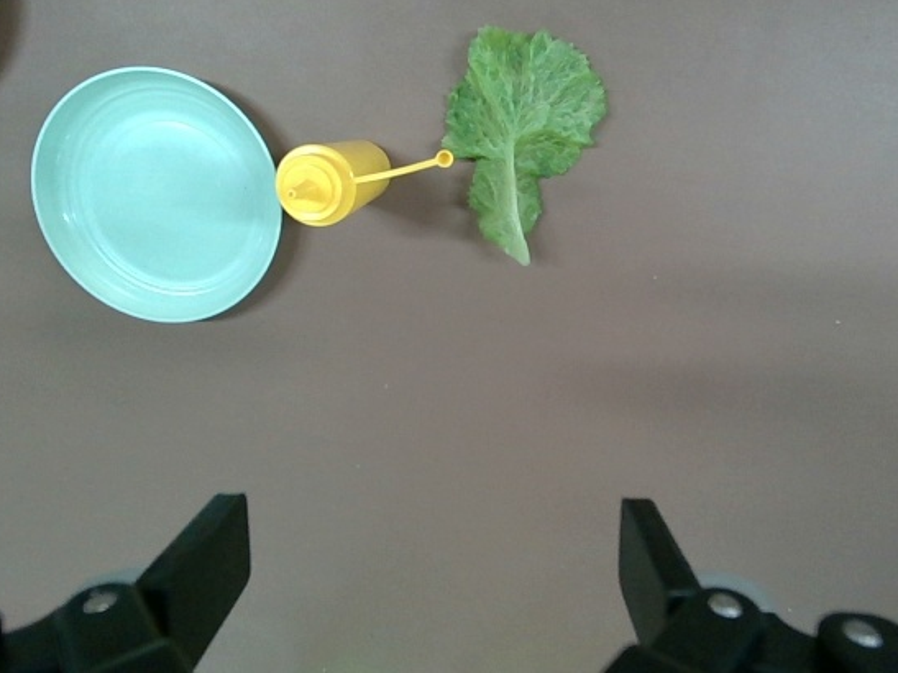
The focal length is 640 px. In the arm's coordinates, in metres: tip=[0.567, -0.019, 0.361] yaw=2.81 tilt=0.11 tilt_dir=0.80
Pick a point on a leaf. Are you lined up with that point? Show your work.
Leaf: at (522, 128)
Where the gripper would land: (484, 259)
Error right in the image: about 0.031 m
Error up in the image: about 0.103 m
Image right, in the arm's axes = (cos(yaw), sin(yaw)) = (cos(2.81), sin(2.81)) = (-0.946, 0.326)
Image up, in the arm's axes = (-sin(yaw), cos(yaw)) = (-0.326, -0.946)
Move = error right * image right + error up * image up = 0.031 * (-0.946, 0.326) + 0.103 * (-0.326, -0.946) = (-0.063, -0.087) m
Target = tip + move = (0.567, -0.019) + (-0.063, -0.087) = (0.504, -0.106) m
Length of the move = sqrt((-0.063)^2 + (-0.087)^2) = 0.107 m
Lined up (within 0.02 m)? 0.107 >= 0.02, so no
